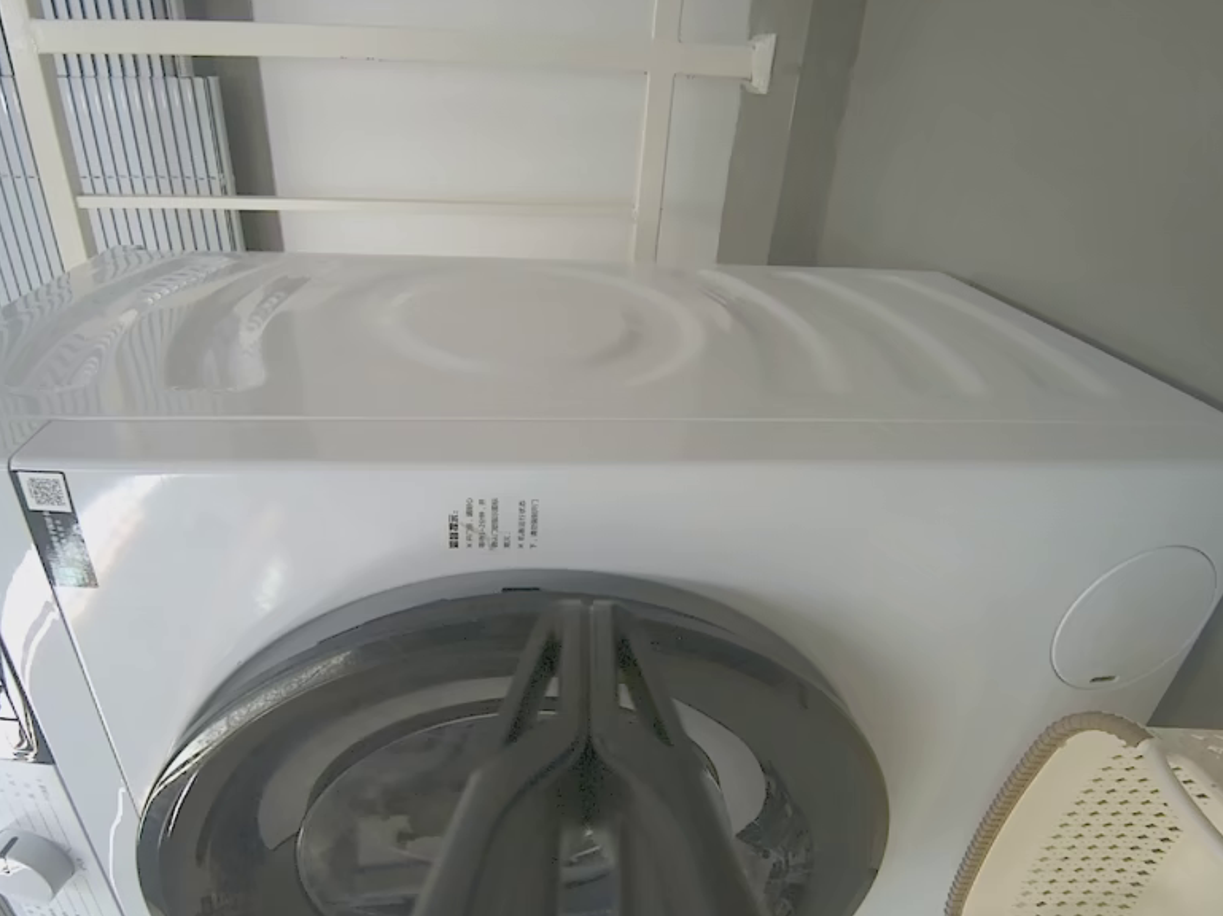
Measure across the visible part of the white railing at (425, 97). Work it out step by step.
Actual size ≈ 89.6 cm
Edge pixels: (19, 97), (671, 97)
Size in pixels = 671 − 19 = 652 px
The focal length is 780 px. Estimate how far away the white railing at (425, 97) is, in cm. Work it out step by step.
Distance from the camera = focal length × actual size / size in pixels = 780 × 89.6 / 652 = 107.2 cm
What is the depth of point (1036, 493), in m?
0.431
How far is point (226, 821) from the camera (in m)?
0.466
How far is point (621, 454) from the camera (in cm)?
40.7
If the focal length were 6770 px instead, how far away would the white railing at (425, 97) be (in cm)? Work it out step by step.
Distance from the camera = focal length × actual size / size in pixels = 6770 × 89.6 / 652 = 930.4 cm
